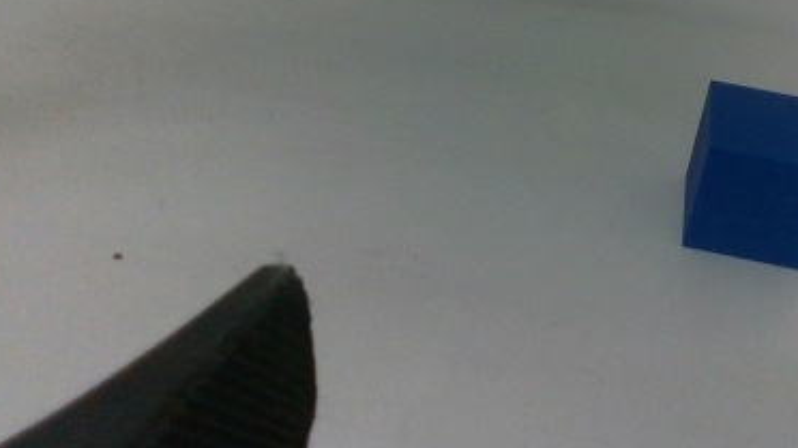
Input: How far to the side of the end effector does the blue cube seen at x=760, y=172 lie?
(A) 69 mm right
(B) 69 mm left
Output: A
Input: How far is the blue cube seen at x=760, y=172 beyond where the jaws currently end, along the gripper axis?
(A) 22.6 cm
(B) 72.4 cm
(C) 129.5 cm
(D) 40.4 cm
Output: A
